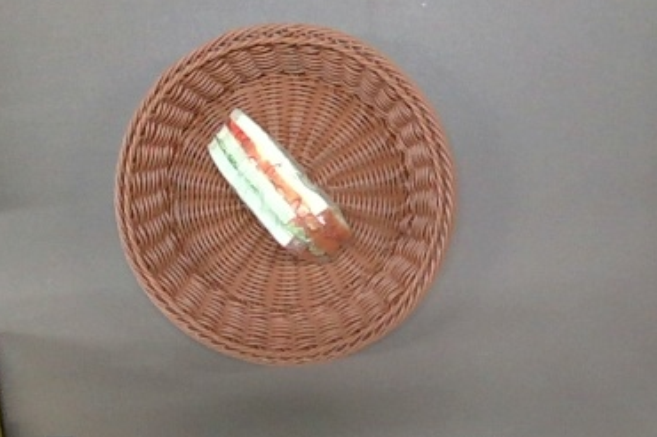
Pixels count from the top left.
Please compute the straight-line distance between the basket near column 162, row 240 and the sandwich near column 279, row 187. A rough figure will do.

15 centimetres.

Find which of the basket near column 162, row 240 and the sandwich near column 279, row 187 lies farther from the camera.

The basket.

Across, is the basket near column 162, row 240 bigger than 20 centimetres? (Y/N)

Y.

